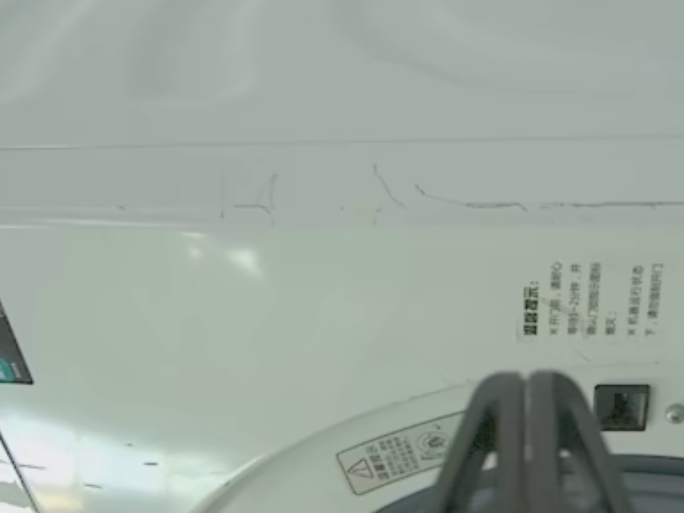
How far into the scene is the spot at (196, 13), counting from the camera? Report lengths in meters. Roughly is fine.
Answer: 0.48 m or so.
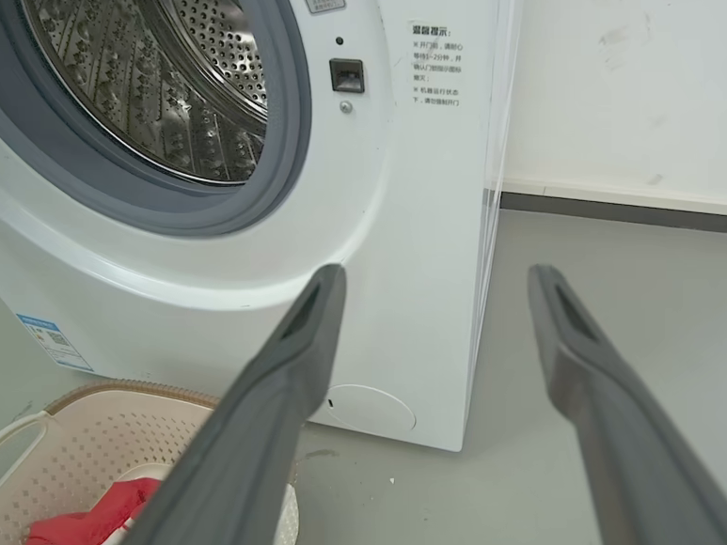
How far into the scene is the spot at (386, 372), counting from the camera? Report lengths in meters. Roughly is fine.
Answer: 0.50 m or so.
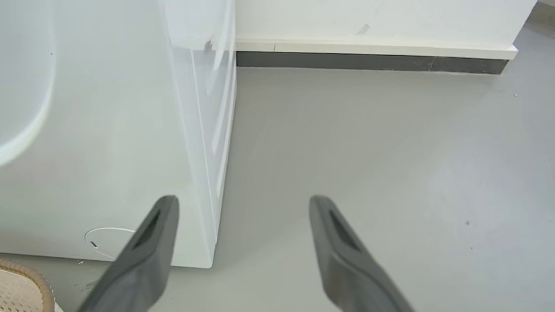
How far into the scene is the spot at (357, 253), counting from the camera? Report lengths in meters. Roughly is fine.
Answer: 0.09 m or so.
